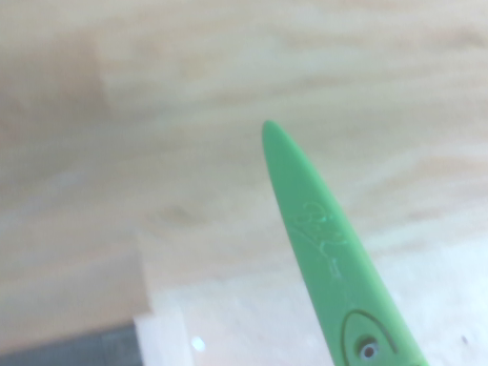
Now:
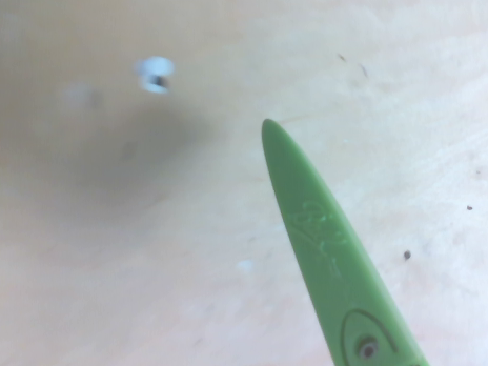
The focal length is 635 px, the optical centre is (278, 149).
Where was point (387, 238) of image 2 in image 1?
[456, 336]
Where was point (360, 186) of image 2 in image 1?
[439, 306]
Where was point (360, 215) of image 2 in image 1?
[439, 322]
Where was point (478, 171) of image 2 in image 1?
out of view
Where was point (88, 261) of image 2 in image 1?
[284, 351]
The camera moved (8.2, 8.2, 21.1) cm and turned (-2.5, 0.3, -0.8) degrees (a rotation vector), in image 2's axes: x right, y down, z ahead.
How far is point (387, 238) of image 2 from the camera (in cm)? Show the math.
Same point in image 1: (456, 336)
Lens distortion: small
Without the rotation = (456, 336) rotated by (2.5, -0.3, 0.8) degrees = (448, 308)
Shift in y = 308 - 238 = 70 px
Pixels from centre = 308 - 149 = 159 px
Depth = (focal length · move down - pixels from centre · move ahead) / shift = (635 · 8.2 - 159 · 21.1) / 70 = (5207 - 3354.9) / 70 = 1852.1 / 70 = 26.5 cm
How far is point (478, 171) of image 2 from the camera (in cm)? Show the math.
Same point in image 1: out of view, so can't triangulate
Depth ≈ 27.7 cm
